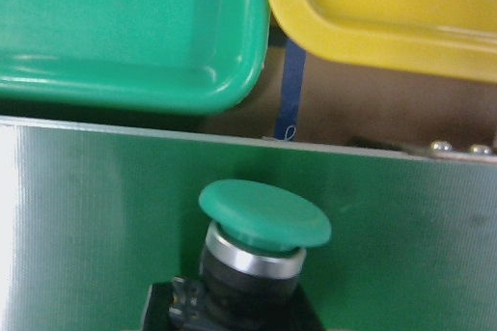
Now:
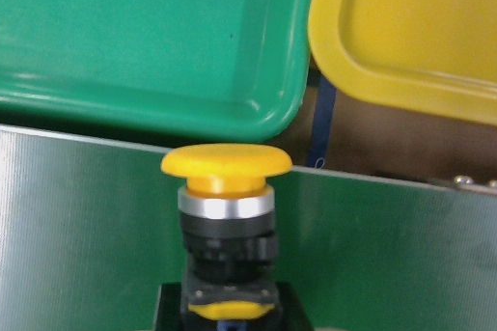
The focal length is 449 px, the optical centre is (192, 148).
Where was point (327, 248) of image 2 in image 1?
hidden
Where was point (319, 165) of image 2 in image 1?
[290, 134]
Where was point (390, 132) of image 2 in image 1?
[366, 94]
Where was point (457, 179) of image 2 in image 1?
[434, 146]
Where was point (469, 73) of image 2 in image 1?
[453, 23]
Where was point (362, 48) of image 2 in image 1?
[332, 1]
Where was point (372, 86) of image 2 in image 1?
[341, 44]
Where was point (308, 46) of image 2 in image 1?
[268, 2]
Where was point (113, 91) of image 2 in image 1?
[56, 64]
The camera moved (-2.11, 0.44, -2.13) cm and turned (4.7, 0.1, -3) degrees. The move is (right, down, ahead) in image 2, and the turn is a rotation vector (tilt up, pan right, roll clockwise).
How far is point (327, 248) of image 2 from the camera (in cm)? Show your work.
Same point in image 1: hidden, so can't triangulate
Depth by eye ~ 17.7 cm
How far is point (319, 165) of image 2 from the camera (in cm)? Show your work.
Same point in image 1: (290, 134)
Lens distortion: small
With the camera's turn undone = (290, 134) rotated by (-4.7, -0.1, 3) degrees = (289, 176)
Parallax in x = 289 - 319 = -30 px
Pixels from centre = 289 - 192 = 97 px
Depth = (focal length * move right - pixels from centre * move ahead) / parallax = (449 * (-2.11) - 97 * (-2.13)) / (-30) = (-947.39 - (-206.61)) / (-30) = -740.78 / (-30) = 24.7 cm
